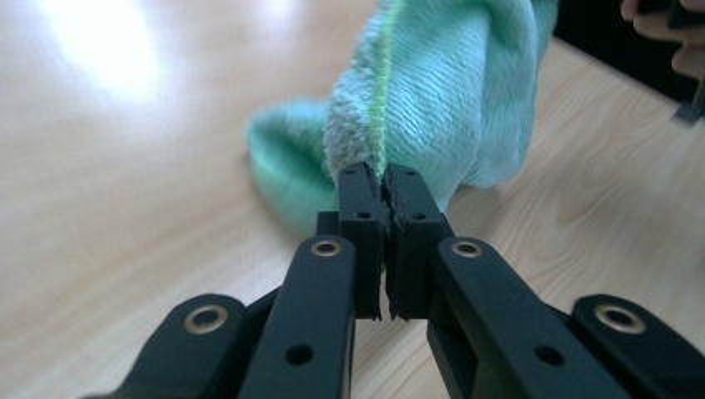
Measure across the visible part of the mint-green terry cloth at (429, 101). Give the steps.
Actual size ≈ 16.2 cm
Edge pixels: (246, 134), (535, 83)
Size in the image = √((535 - 246)² + (134 - 83)²) = 293 px
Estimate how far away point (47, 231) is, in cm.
17.3
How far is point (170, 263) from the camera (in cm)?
17.4
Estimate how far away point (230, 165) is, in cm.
22.1
